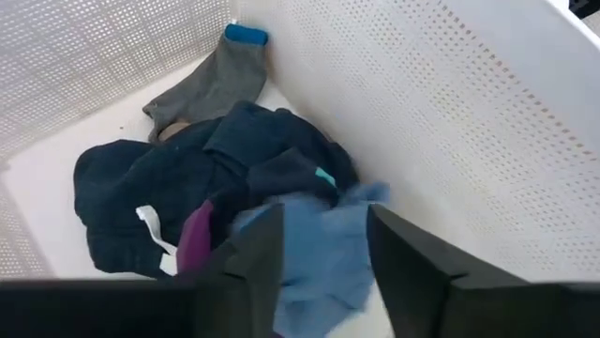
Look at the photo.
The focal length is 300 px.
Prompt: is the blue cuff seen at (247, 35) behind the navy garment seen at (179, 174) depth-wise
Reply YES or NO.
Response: YES

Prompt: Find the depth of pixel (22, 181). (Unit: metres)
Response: 0.268

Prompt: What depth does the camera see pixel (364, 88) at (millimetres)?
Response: 222

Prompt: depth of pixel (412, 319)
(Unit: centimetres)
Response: 7.3

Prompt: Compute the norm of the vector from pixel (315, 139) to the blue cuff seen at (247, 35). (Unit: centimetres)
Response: 11.8

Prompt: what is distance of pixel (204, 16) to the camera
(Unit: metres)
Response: 0.285

